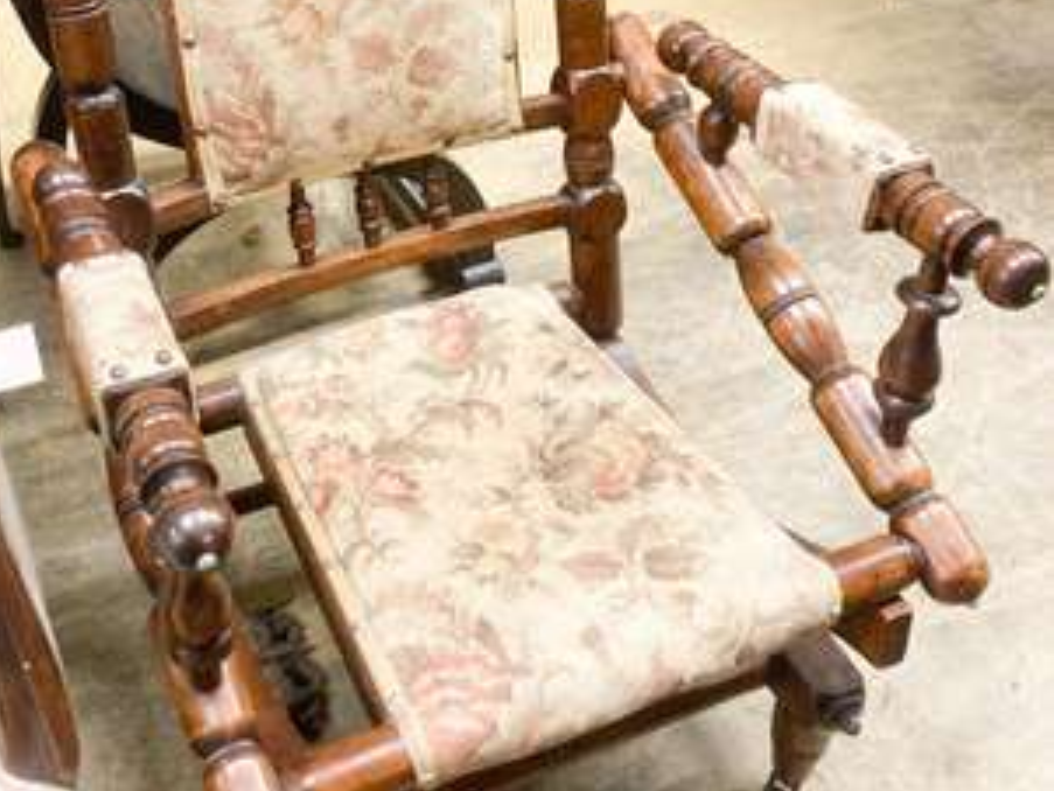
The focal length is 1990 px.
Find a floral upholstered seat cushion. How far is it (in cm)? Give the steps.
Pixel: (519, 526)
Edges: (260, 358), (751, 666)
Apparent span = sqrt((751 - 260)^2 + (666 - 358)^2) = 580 px
True span: about 48.0 cm
Depth = focal length * true span / apparent span = 1990 * 48.0 / 580 = 164.7 cm
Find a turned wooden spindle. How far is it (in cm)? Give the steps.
Pixel: (803, 327)
Edges: (614, 26), (971, 600)
Apparent span = sqrt((971 - 614)^2 + (600 - 26)^2) = 676 px
True span: about 58.7 cm
Depth = focal length * true span / apparent span = 1990 * 58.7 / 676 = 172.8 cm
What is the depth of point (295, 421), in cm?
177.5
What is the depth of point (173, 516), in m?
1.35
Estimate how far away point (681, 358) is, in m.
2.42
